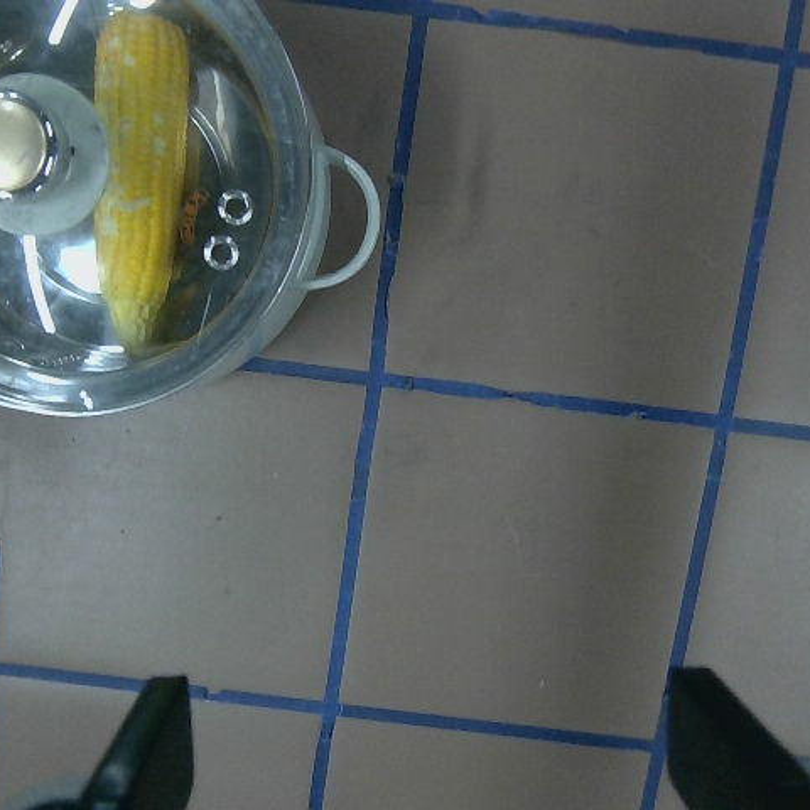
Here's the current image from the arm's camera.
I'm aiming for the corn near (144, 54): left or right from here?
left

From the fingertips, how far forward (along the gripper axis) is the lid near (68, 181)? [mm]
195

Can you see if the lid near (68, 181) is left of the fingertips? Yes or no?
yes

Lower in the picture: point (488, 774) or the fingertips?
point (488, 774)

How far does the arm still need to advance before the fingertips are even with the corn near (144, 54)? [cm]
26.9

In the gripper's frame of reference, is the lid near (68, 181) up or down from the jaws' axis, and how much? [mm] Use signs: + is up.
134

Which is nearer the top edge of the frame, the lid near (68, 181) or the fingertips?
the lid near (68, 181)

